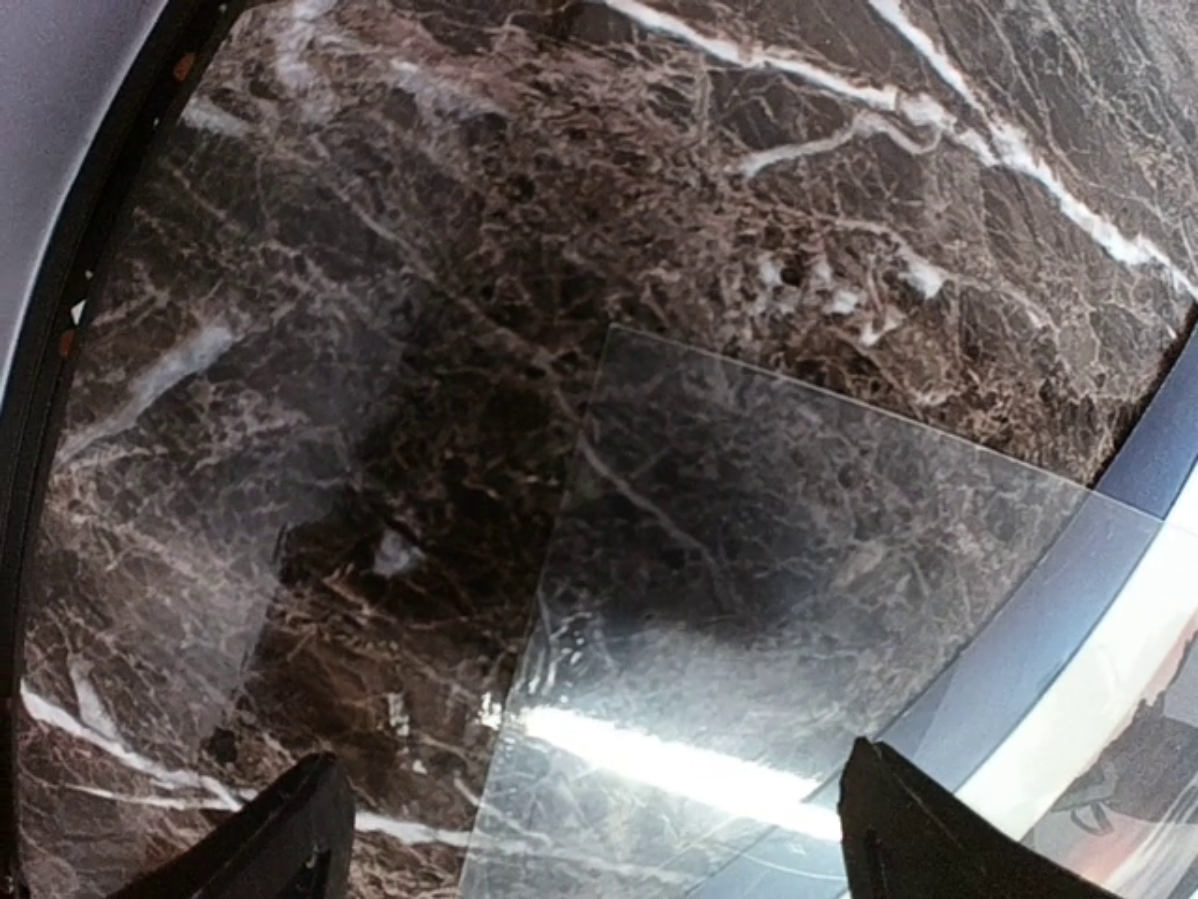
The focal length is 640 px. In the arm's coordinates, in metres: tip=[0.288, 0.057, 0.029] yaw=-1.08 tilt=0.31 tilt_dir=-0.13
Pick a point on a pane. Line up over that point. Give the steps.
Pane: pixel (779, 553)
Going straight down, the gripper lands at: (579, 733)
Error right in the image ≈ 0.035 m
Error up in the image ≈ 0.032 m
Image right, in the arm's axes = (cos(yaw), sin(yaw)) = (cos(-1.08), sin(-1.08)) = (0.471, -0.882)
Image up, in the arm's axes = (-sin(yaw), cos(yaw)) = (0.882, 0.471)
Move = error right × image right + error up × image up = 0.035 × (0.471, -0.882) + 0.032 × (0.882, 0.471) = (0.045, -0.016) m
Target = tip + move = (0.288, 0.057) + (0.045, -0.016) = (0.333, 0.041) m
Length of the move = √(0.045² + (-0.016)²) = 0.048 m
Lined up before the move (within 0.02 m)? 0.048 ≥ 0.02, so no
